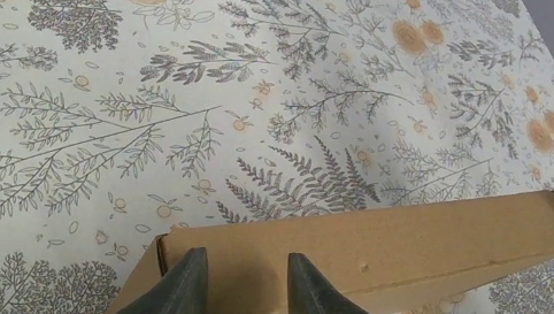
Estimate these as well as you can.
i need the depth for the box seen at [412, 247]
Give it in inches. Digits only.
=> 7.5
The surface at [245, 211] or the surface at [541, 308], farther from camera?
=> surface at [541, 308]
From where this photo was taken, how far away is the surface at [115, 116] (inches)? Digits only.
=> 12.1
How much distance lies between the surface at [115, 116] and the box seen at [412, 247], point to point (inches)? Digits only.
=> 7.9
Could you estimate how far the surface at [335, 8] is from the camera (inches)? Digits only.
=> 18.1
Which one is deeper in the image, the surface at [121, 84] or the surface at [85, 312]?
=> surface at [121, 84]
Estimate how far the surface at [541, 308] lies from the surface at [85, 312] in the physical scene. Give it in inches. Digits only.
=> 14.8
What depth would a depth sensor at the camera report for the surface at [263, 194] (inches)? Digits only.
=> 13.2
